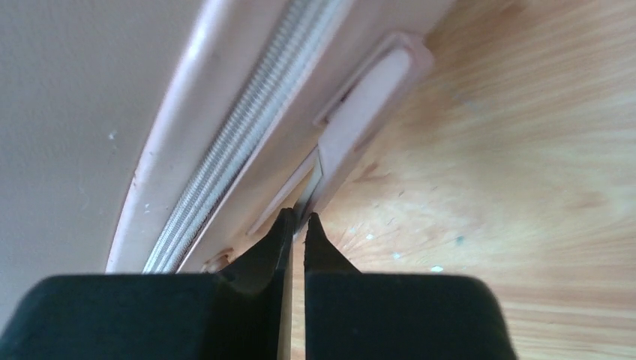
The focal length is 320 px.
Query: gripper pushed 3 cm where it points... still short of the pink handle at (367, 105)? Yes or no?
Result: No
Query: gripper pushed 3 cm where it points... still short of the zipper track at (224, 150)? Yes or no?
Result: No
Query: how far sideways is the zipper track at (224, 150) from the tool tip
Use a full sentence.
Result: With respect to the gripper tips, the lateral displacement of the zipper track at (224, 150) is 3.1 cm to the left.
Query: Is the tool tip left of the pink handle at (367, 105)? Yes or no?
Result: Yes
